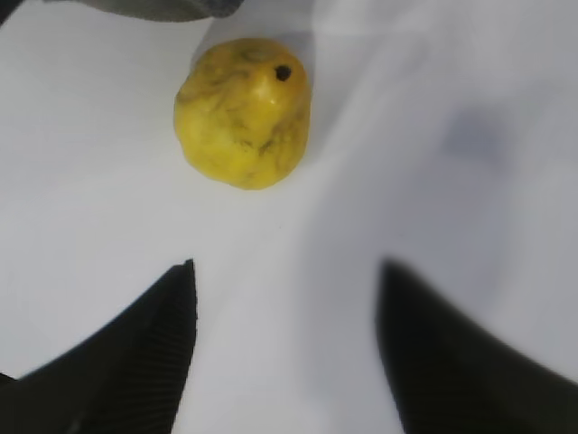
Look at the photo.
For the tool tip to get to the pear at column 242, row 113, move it 1.6 cm left, 3.1 cm up and 8.0 cm forward.
